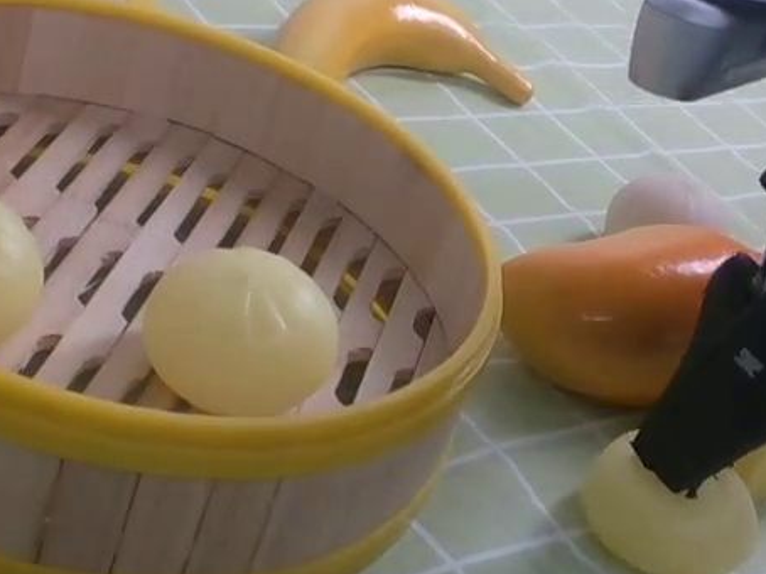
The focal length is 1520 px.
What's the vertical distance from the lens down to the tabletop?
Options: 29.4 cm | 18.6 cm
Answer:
29.4 cm
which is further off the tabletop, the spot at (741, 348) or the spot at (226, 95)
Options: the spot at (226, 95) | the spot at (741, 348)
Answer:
the spot at (741, 348)
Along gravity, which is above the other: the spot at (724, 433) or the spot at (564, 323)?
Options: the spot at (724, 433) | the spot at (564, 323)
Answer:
the spot at (724, 433)
